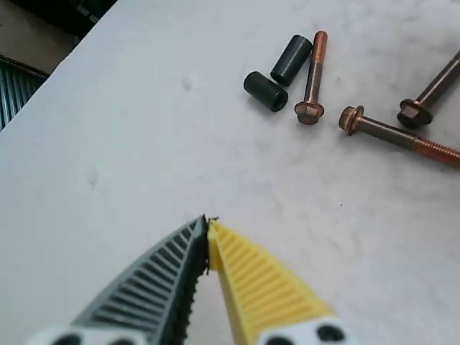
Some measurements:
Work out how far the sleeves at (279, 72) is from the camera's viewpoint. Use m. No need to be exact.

0.26 meters

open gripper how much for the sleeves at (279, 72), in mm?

18 millimeters

